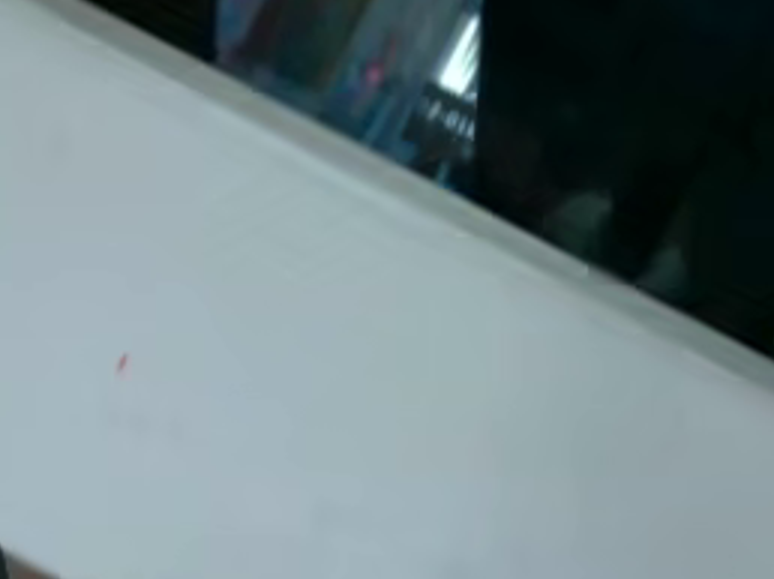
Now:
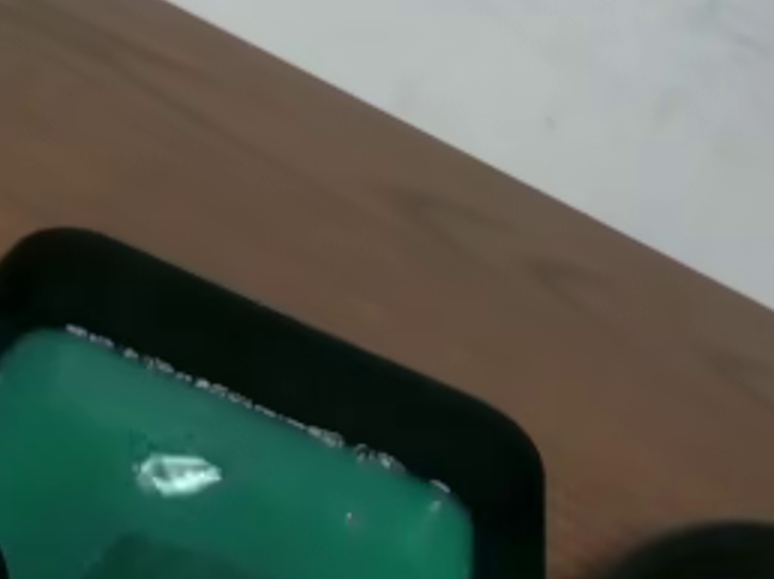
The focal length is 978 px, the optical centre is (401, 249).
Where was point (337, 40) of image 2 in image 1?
out of view
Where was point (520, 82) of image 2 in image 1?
out of view
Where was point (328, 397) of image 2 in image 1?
out of view
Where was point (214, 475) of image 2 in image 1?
out of view
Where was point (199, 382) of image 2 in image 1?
out of view
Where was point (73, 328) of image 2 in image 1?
out of view
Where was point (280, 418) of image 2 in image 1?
out of view
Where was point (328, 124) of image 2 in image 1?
out of view
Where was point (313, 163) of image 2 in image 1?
out of view
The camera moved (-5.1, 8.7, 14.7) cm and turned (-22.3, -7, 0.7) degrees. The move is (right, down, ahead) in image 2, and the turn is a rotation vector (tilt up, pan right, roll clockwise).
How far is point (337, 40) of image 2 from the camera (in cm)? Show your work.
In image 1: out of view, so can't triangulate
Estimated depth ≈ 60.4 cm
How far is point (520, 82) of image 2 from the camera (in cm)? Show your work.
In image 1: out of view, so can't triangulate
Estimated depth ≈ 59.3 cm
